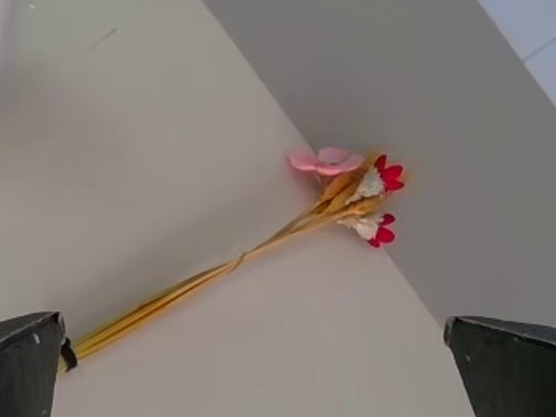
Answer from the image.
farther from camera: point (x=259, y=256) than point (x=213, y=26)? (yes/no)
No.

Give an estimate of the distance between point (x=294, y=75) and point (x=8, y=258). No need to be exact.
Approximately 27 centimeters.

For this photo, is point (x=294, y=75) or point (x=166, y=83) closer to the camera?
Point (x=166, y=83).

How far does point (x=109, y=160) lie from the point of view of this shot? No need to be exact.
Approximately 33 centimeters.

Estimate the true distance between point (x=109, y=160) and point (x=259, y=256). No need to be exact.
Approximately 10 centimeters.

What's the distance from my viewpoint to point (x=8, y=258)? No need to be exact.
Approximately 26 centimeters.

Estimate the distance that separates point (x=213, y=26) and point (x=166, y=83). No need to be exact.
Approximately 8 centimeters.

